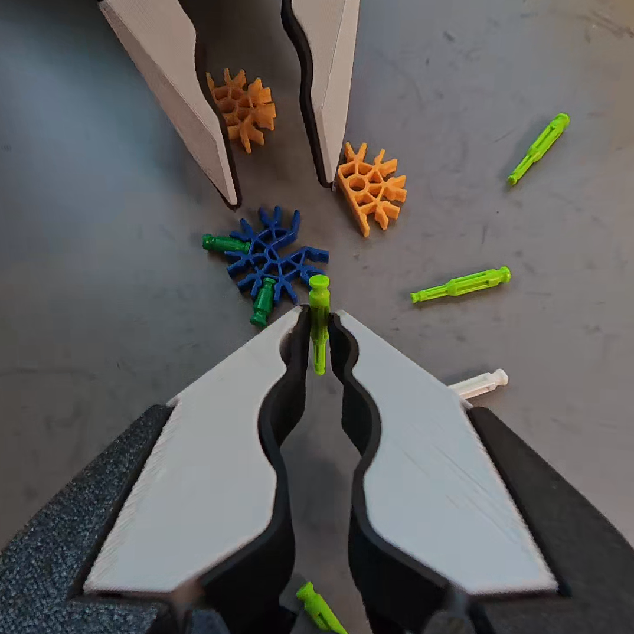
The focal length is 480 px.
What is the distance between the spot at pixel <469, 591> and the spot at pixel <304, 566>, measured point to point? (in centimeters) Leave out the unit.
10.0

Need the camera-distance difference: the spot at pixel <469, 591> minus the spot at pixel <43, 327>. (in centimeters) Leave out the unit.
-11.5

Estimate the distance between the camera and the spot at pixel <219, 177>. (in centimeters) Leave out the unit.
16.5

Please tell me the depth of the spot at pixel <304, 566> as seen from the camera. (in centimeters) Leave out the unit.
14.6

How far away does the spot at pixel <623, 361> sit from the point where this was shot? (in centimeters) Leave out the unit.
16.8

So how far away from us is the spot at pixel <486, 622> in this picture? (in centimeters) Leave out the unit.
5.6

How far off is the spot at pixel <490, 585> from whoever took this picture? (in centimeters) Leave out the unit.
6.0

